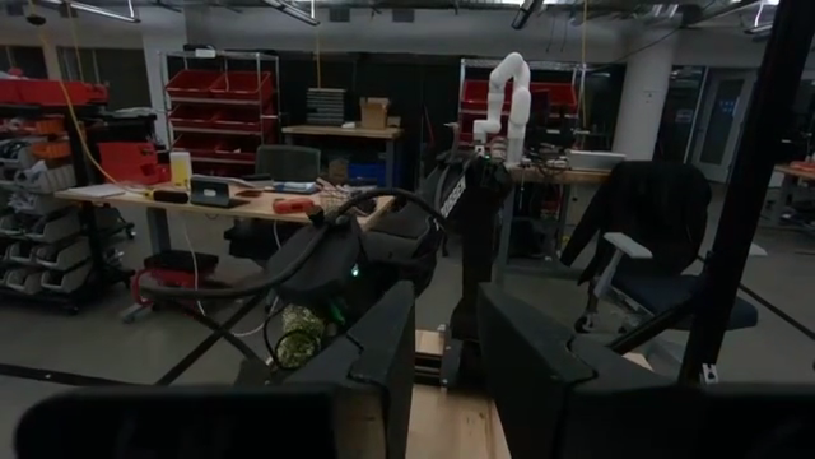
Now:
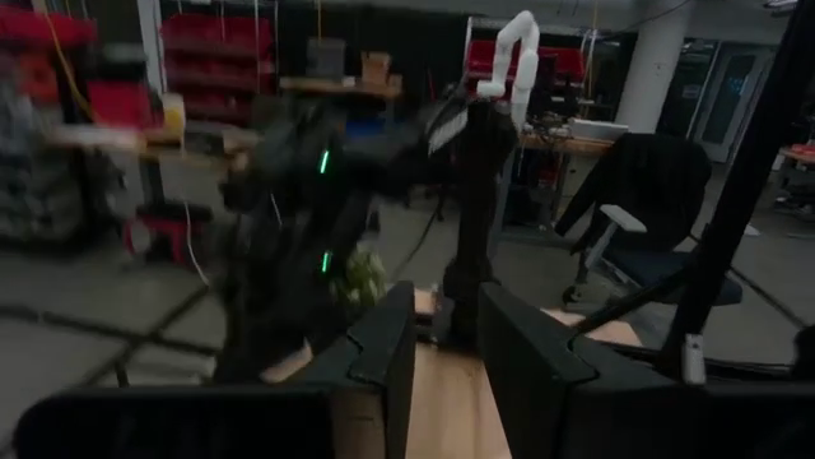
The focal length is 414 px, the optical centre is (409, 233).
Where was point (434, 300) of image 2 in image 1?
[442, 340]
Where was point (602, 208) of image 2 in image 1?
[606, 236]
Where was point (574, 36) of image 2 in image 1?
[565, 71]
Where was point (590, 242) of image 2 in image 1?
[597, 271]
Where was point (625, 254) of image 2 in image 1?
[634, 280]
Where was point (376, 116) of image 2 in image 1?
[377, 157]
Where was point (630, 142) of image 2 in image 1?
[628, 170]
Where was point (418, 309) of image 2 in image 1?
[426, 349]
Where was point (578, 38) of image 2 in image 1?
[569, 73]
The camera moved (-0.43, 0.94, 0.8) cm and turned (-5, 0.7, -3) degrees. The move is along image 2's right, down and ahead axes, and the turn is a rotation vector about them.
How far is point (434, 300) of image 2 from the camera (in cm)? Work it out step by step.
Match in image 1: (442, 340)
Lens distortion: small
Corrected for the turn = (442, 340) rotated by (5, -0.7, 3) degrees = (432, 304)
Shift in y = 304 - 300 = 4 px, too small to triangulate
Estimated depth ≈ 91.7 cm
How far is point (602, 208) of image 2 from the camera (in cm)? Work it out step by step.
Match in image 1: (606, 236)
Lens distortion: small
Corrected for the turn = (606, 236) rotated by (5, -0.7, 3) degrees = (601, 210)
Shift in y = 210 - 208 = 2 px, too small to triangulate
Estimated depth ≈ 208.6 cm
